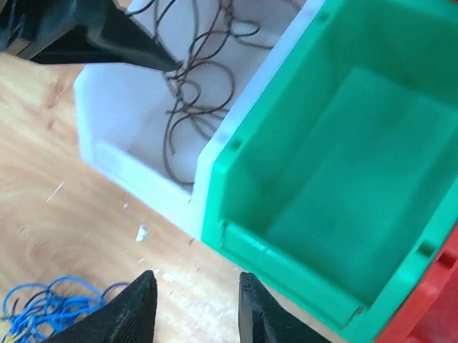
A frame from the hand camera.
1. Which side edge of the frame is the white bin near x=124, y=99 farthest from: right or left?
right
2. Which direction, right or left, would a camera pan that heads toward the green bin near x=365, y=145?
right
